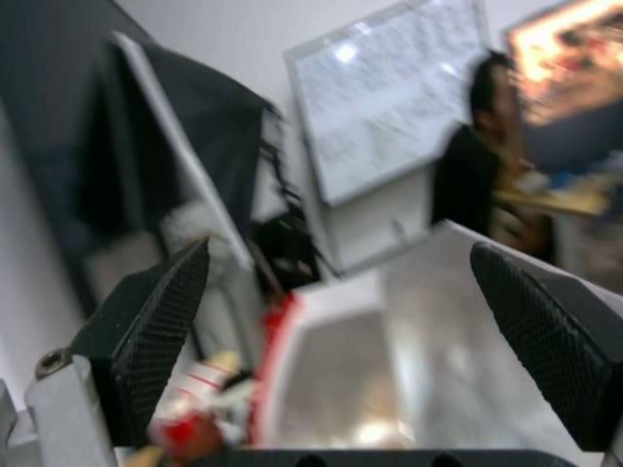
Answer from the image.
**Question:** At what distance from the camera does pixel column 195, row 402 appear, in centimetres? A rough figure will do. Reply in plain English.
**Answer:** Relative to the camera, pixel column 195, row 402 sits at a depth of 64 centimetres.

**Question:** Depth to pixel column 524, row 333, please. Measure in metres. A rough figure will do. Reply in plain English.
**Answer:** Seen from the camera, pixel column 524, row 333 lies at a depth of 0.09 metres.

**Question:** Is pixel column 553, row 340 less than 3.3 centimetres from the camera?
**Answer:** no

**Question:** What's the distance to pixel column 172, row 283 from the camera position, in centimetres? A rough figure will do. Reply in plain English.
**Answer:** Pixel column 172, row 283 has a depth from the camera of 9 centimetres.

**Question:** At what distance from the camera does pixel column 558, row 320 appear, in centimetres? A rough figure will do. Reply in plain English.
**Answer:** Pixel column 558, row 320 has a depth from the camera of 8 centimetres.

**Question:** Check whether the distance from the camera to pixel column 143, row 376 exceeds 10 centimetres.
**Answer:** no

